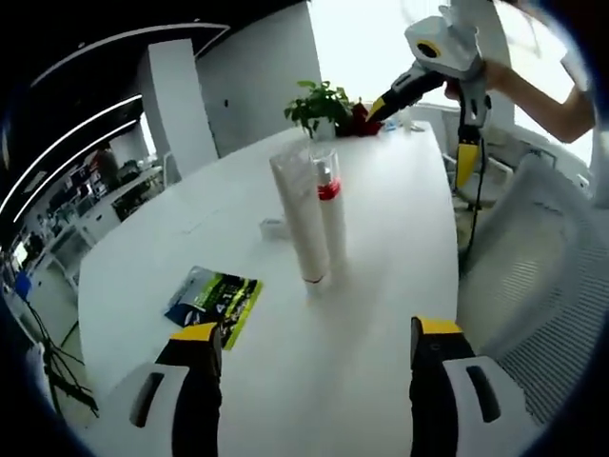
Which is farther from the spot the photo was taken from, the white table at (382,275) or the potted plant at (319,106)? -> potted plant
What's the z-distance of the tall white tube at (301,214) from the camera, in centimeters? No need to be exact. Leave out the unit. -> 18
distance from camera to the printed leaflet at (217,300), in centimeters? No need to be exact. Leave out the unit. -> 27
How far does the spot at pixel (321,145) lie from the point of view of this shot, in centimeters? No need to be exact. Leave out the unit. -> 93
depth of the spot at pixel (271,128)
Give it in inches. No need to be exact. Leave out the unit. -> 107
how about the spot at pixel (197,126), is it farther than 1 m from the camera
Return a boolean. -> true
